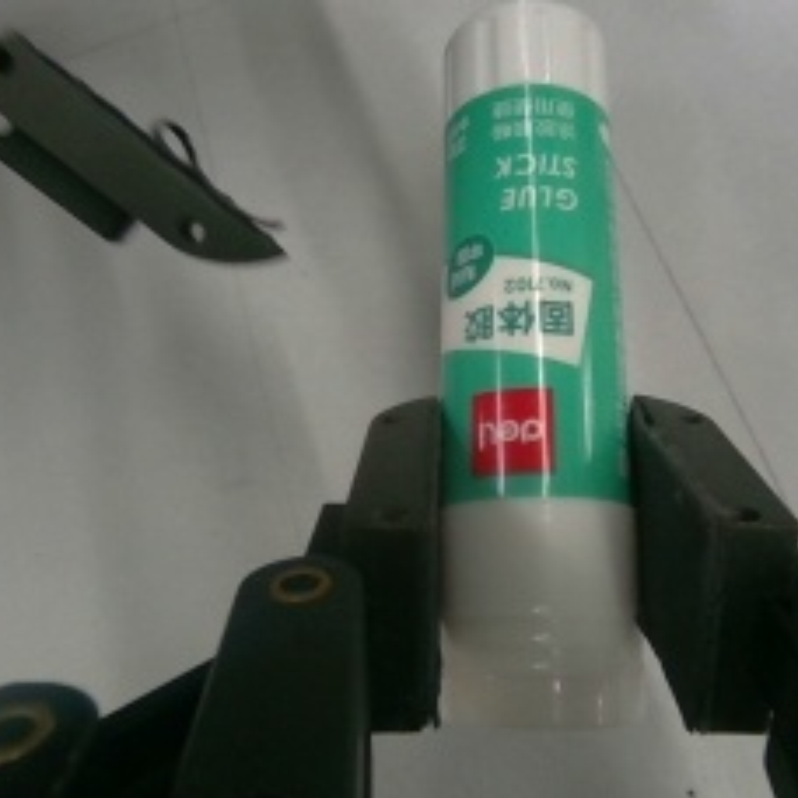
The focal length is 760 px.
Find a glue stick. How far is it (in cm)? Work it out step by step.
Pixel: (537, 516)
Edge pixels: (443, 367), (621, 364)
Span in pixels = √((621 - 443)² + (367 - 364)²) = 178 px
Actual span ≈ 2.0 cm
Distance from the camera = focal length · actual span / span in pixels = 760 · 2.0 / 178 = 8.5 cm
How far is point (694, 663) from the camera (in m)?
0.07
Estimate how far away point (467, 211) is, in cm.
8.6
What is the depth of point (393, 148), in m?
0.19
